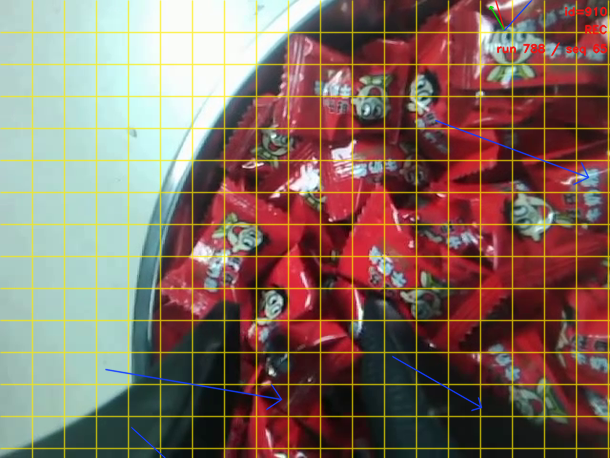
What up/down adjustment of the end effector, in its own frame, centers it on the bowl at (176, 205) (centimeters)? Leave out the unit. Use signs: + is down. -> -1.9
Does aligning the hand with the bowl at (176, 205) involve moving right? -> No
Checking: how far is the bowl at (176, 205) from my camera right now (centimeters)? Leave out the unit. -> 15.4
